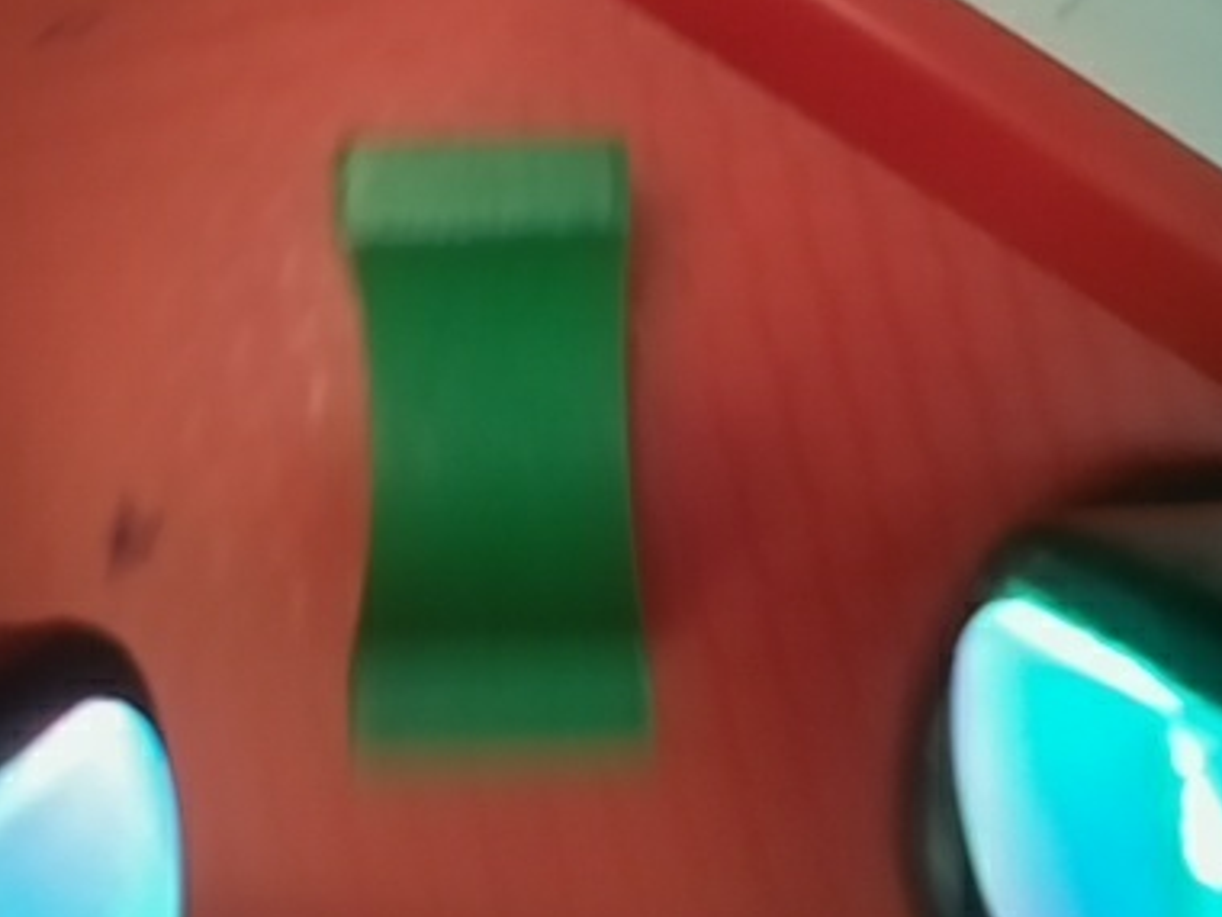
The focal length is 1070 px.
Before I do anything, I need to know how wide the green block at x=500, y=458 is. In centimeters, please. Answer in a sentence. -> I'd put it at 3 cm.
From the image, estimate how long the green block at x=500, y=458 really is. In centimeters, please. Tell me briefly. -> Approximately 7 cm.
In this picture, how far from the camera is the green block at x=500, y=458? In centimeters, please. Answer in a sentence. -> I'd estimate 13 cm.
